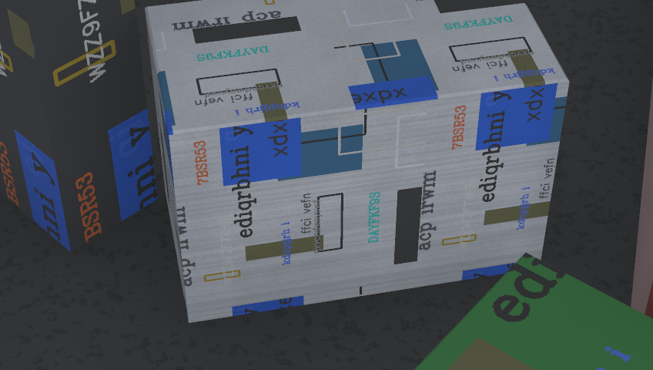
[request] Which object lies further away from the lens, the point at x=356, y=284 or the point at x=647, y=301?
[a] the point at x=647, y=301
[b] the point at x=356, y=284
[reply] b
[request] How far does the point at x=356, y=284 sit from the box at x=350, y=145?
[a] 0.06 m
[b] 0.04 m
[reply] a
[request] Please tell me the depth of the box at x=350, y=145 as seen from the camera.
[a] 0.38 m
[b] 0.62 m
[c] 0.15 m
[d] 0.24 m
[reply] a
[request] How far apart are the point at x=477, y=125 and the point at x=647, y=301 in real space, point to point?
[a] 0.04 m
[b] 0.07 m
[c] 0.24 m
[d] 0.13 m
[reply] b
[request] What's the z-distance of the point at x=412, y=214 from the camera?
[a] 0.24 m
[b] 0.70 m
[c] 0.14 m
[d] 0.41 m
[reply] d
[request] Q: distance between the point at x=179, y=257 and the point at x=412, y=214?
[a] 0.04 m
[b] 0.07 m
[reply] b
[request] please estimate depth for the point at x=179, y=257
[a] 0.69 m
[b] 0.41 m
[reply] b
